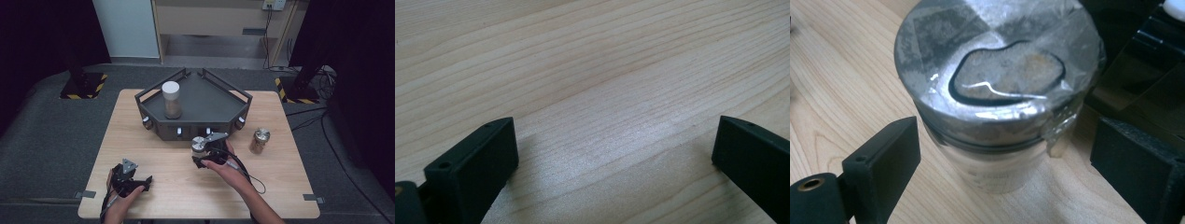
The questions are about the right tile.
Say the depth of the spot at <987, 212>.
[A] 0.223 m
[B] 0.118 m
[B]
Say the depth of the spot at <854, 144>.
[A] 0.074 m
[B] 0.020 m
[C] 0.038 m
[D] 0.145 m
[D]
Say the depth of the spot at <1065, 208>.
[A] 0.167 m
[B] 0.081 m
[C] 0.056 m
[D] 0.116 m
[D]
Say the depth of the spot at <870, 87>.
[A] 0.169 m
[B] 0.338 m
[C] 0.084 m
[A]
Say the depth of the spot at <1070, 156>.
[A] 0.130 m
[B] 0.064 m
[A]
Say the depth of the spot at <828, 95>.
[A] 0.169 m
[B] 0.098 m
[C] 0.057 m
[A]
